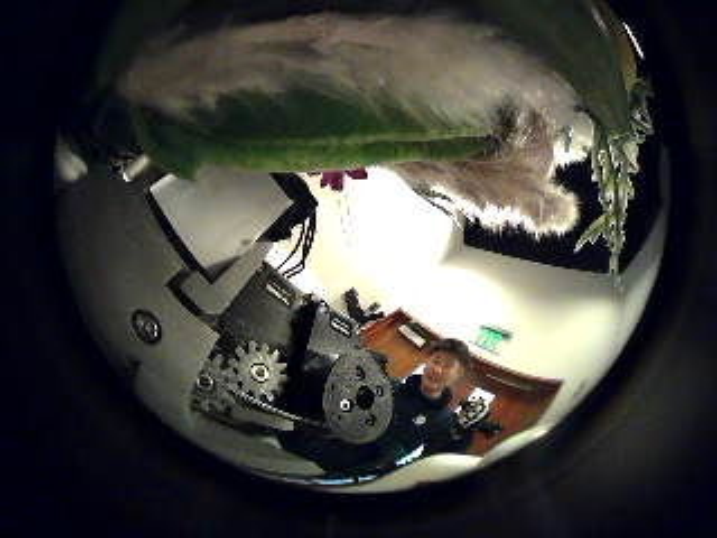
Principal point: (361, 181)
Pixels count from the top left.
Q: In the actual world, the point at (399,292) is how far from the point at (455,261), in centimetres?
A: 91.8 centimetres
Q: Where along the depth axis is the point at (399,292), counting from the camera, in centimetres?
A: 151.3 centimetres
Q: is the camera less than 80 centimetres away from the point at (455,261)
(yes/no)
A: No
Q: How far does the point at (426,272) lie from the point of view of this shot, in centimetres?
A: 173.8 centimetres
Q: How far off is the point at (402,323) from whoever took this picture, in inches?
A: 49.1 inches
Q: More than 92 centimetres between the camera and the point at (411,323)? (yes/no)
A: Yes
